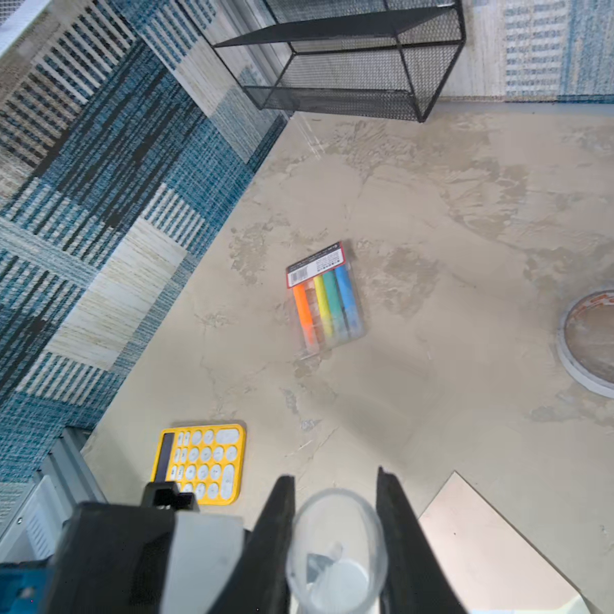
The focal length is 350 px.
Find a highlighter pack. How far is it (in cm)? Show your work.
Pixel: (319, 278)
Edges: (311, 255), (334, 346)
Span in pixels = √((334 - 311)² + (346 - 255)²) = 94 px
Actual span ≈ 12.9 cm
Depth = focal length × actual span / span in pixels = 350 × 12.9 / 94 = 48.0 cm
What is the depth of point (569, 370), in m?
0.309
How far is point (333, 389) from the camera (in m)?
0.412
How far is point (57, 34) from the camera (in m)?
0.461
